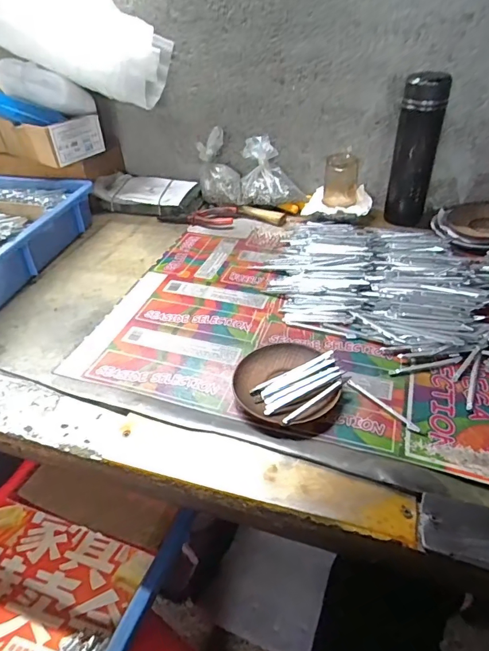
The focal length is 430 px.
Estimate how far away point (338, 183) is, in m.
0.764
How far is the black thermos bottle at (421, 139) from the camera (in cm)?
72.3
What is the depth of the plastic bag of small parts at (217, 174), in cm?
81.7
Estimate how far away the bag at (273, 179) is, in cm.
81.7
